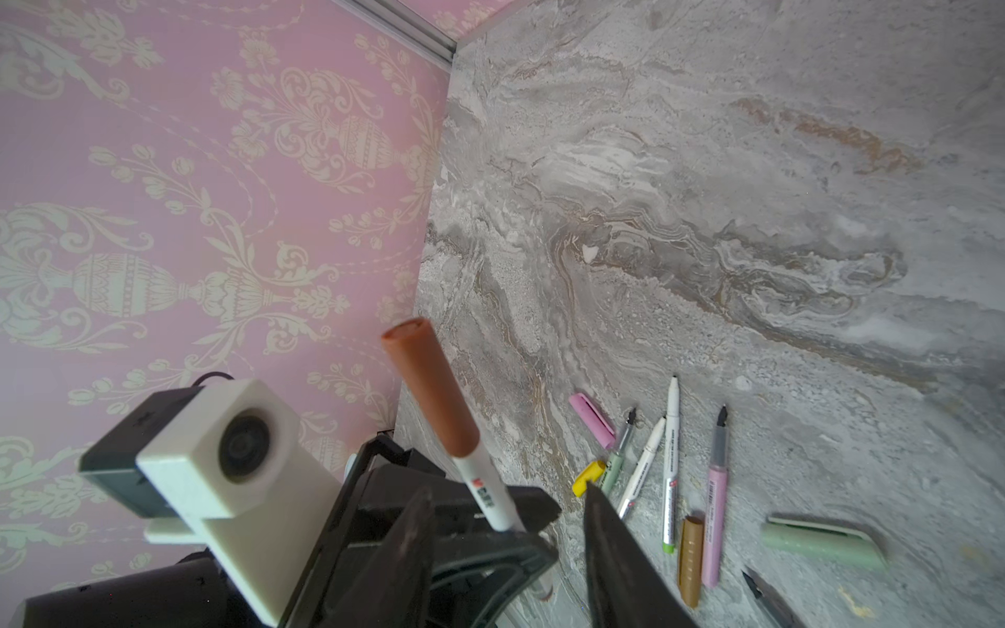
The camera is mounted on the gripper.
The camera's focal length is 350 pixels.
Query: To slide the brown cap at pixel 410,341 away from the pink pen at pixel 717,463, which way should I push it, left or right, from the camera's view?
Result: left
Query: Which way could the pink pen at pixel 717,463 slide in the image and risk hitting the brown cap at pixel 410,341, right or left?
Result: left
